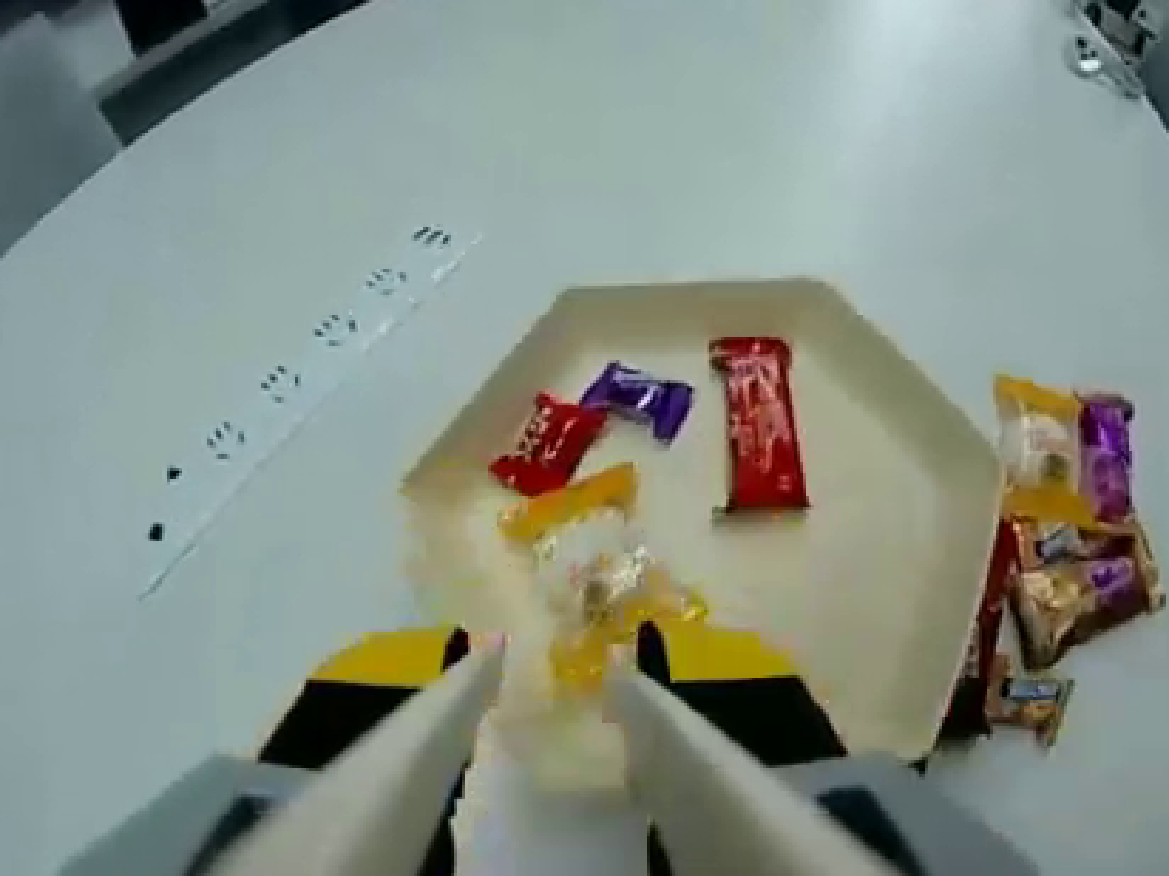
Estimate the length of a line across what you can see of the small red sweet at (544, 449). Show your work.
Actual size ≈ 3.9 cm
Endpoints: (516, 492), (573, 407)
Apparent size = √((573 − 516)² + (492 − 407)²) = 102 px
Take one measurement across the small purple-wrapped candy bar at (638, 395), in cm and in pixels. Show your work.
Actual size ≈ 4.0 cm
Endpoints: (597, 377), (685, 417)
Apparent size = √((685 − 597)² + (417 − 377)²) = 97 px
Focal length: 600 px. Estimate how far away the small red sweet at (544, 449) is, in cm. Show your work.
Depth = focal length × actual size / apparent size = 600 × 3.9 / 102 = 22.9 cm
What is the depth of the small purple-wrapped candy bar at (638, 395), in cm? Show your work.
Depth = focal length × actual size / apparent size = 600 × 4.0 / 97 = 24.7 cm
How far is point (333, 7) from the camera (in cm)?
189.9
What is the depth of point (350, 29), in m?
0.710
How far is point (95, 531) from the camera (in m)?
0.238
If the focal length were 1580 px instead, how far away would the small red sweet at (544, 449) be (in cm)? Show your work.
Depth = focal length × actual size / apparent size = 1580 × 3.9 / 102 = 60.4 cm
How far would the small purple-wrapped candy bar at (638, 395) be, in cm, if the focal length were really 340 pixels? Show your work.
Depth = focal length × actual size / apparent size = 340 × 4.0 / 97 = 14.0 cm
